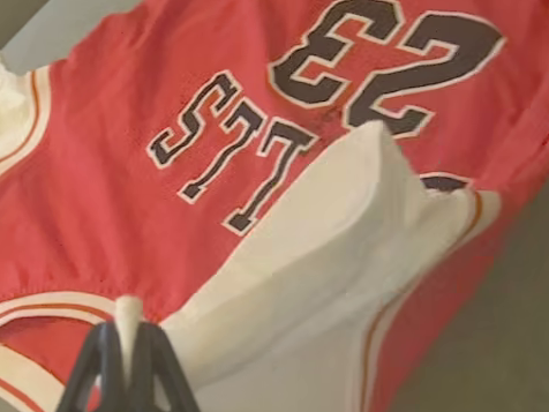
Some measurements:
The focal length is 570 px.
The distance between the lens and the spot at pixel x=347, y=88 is 310 millimetres.
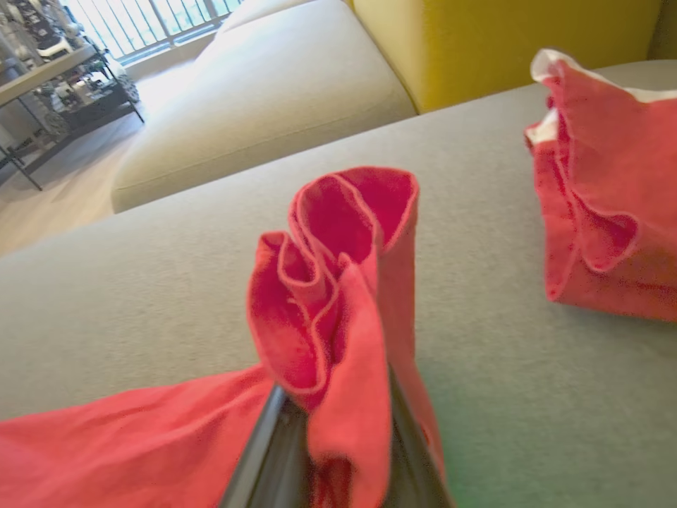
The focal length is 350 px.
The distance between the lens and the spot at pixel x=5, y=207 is 1845 millimetres.
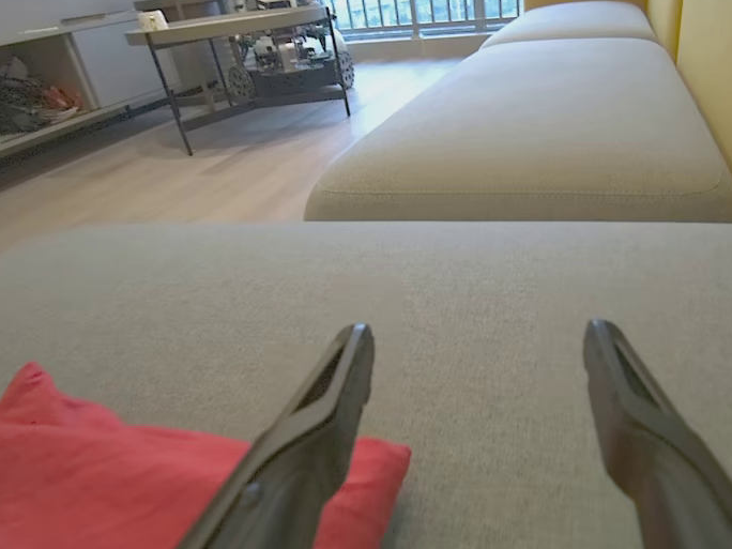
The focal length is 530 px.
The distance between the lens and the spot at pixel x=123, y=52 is 2691 millimetres.
